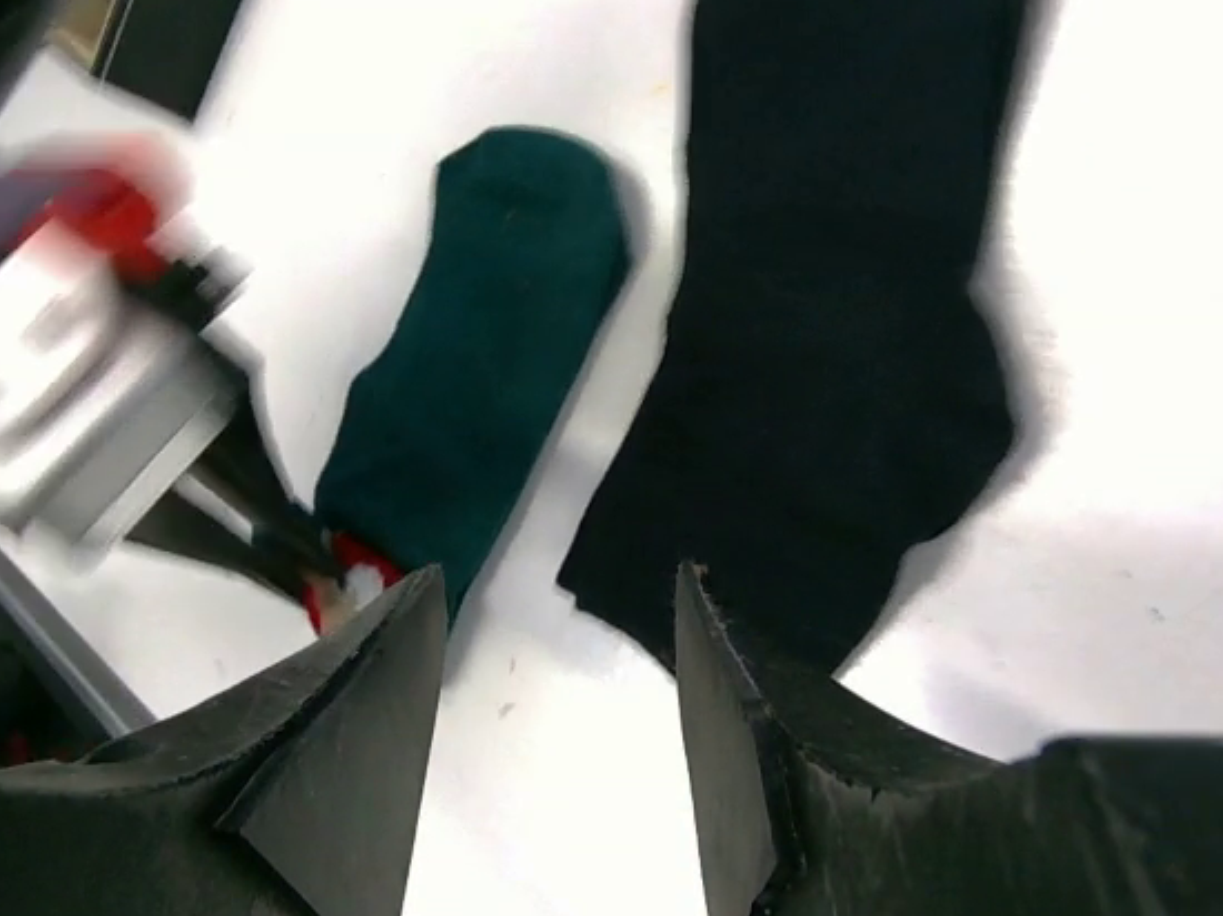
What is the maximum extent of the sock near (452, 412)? Approximately 15.7 cm.
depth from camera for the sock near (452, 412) Approximately 30.1 cm.
